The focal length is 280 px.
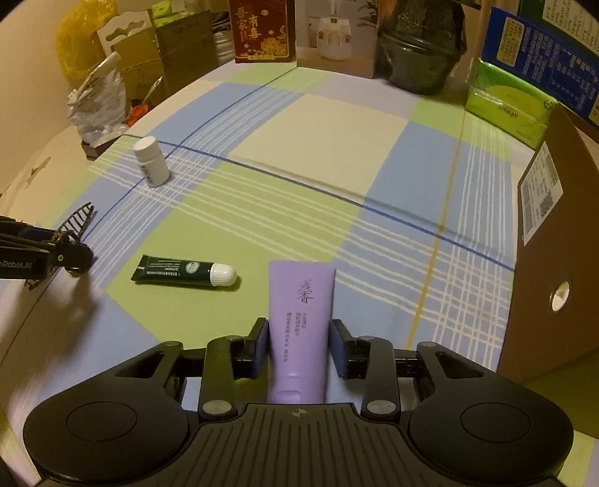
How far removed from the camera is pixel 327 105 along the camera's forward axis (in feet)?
1.041

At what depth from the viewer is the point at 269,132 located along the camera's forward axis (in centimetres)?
28.5

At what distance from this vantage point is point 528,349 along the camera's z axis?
0.118 metres

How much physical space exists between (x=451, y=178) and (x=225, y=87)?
0.345m

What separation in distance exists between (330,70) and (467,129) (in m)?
0.238

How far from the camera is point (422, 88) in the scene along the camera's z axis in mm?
334

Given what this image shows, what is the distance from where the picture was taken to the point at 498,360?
14.8cm

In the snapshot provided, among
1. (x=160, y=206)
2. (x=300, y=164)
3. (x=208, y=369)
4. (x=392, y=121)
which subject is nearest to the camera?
(x=208, y=369)

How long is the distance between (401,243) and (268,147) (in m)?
0.163

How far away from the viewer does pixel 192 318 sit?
0.565ft

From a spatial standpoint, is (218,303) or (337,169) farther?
(337,169)

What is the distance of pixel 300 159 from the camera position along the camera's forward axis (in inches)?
10.15

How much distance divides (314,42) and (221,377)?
0.475 metres

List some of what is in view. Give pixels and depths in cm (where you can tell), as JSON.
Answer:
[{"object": "brown cardboard box", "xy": [542, 255]}, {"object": "product box", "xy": [333, 36], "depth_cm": 32.9}, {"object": "dark container", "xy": [419, 56], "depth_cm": 28.3}, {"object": "white cap", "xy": [222, 275], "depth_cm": 17.5}, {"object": "purple tube", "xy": [301, 314], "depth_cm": 12.6}, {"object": "red box", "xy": [261, 29], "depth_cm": 35.4}]

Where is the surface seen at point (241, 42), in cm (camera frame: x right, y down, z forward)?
(-10.0, -38.6, 38.1)

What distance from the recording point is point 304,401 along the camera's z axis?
0.115m

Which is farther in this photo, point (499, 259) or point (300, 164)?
point (300, 164)

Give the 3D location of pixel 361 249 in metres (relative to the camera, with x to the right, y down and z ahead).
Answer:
(0.046, -0.008, 0.200)
